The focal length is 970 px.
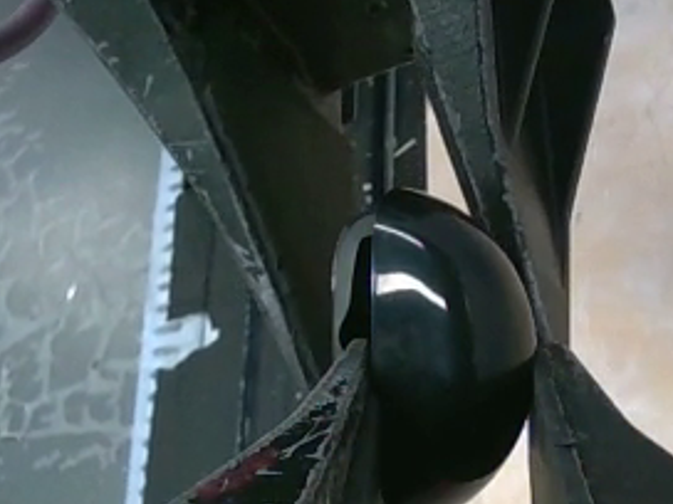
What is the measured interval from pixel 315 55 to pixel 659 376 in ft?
0.676

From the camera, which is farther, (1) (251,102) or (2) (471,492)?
(1) (251,102)

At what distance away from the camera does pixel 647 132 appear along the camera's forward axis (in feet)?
1.243

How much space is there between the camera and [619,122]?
1.271ft

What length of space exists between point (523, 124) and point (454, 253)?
1.71 inches

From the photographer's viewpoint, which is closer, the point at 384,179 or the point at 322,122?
the point at 322,122

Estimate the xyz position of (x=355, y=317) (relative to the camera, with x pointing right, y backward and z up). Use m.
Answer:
(0.003, -0.153, -0.010)

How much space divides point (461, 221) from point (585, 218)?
261 mm

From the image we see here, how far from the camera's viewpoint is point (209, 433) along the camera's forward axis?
0.453 metres

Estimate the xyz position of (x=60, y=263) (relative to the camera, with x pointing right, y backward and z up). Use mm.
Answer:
(-144, -545, -6)

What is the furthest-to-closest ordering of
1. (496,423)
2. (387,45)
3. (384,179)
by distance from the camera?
1. (384,179)
2. (387,45)
3. (496,423)

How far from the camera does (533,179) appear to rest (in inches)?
6.44

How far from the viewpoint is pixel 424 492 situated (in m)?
0.131

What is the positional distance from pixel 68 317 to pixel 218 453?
130 millimetres

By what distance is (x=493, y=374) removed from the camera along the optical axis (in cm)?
12.7

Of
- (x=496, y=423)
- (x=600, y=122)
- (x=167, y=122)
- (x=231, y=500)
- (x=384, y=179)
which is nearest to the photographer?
(x=231, y=500)

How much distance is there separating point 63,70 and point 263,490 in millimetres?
543

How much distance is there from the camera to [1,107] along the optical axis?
0.618 m

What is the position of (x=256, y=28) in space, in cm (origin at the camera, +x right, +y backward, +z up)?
(-1.5, -19.5, 4.4)

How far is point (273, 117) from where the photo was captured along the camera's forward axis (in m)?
0.190

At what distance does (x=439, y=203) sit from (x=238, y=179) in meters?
0.046

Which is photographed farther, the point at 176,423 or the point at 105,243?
the point at 105,243

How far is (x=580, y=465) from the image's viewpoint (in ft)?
0.306
